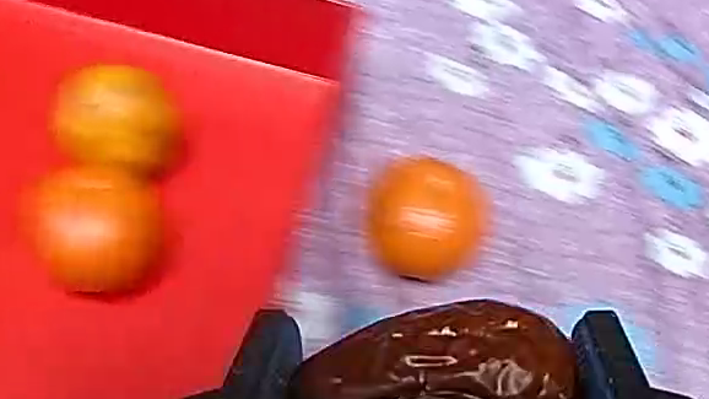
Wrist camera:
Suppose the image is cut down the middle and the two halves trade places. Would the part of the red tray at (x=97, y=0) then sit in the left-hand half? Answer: no
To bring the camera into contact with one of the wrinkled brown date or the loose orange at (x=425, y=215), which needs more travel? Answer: the loose orange
